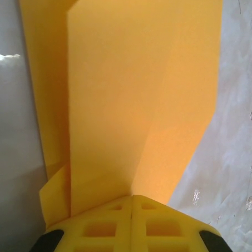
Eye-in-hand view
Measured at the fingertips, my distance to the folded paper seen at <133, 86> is 5.1 cm.
